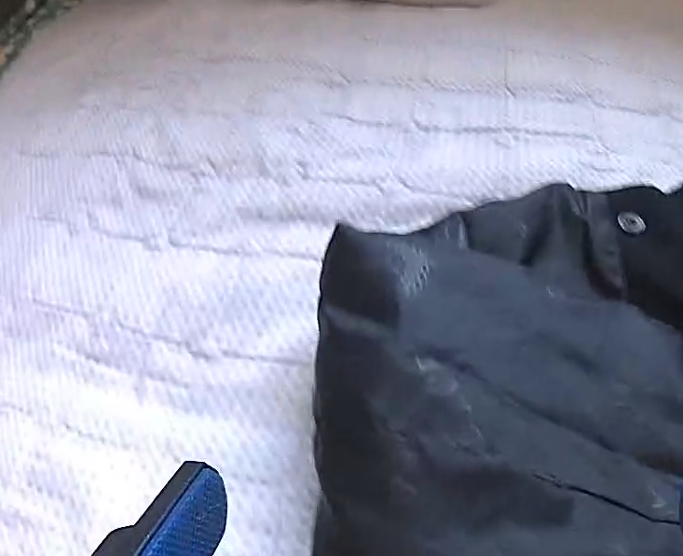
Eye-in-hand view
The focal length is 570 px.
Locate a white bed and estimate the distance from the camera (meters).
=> x=93, y=253, 0.36 m
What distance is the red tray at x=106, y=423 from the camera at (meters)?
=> not in the image
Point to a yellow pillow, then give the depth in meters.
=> can't see any yellow pillow
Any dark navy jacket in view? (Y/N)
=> Y
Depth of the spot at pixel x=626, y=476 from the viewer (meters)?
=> 0.19
